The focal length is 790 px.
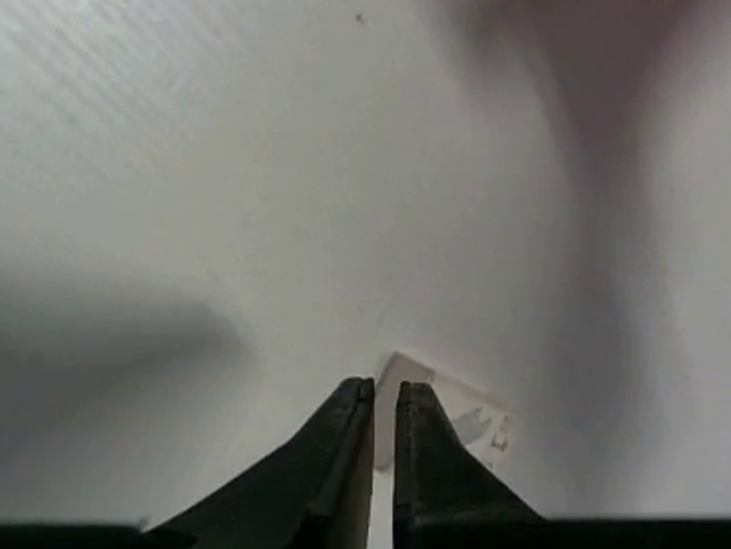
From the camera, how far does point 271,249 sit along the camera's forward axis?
17.3 centimetres

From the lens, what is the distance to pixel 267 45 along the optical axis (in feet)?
0.506

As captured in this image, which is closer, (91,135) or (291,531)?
(291,531)

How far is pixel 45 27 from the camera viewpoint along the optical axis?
127mm

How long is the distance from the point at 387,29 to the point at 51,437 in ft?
0.356

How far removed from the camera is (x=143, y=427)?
6.59 inches

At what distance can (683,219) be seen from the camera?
0.303m

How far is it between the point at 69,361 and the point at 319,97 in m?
0.072

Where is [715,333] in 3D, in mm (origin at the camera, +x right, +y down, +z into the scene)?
(172, 29, 374)

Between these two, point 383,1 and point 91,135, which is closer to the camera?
point 91,135

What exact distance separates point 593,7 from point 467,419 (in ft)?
0.394

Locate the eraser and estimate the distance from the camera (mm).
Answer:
[467,407], 221 mm

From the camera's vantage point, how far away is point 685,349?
35.5 centimetres

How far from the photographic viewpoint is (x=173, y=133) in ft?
0.486

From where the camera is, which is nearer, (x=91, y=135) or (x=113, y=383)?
(x=91, y=135)

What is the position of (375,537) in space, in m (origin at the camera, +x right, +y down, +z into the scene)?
(0.003, 0.080, 0.237)

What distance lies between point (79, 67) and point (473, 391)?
0.456 feet

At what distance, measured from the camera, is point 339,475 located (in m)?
0.101
